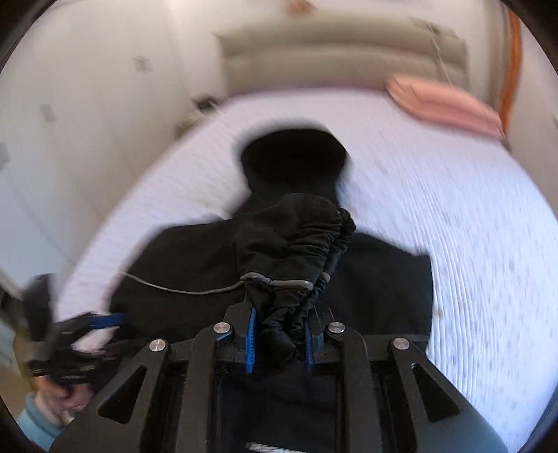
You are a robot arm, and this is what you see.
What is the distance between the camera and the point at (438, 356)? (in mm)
200 millimeters.
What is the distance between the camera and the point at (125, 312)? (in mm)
281 millimeters.
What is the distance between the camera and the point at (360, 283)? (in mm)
271 millimeters.
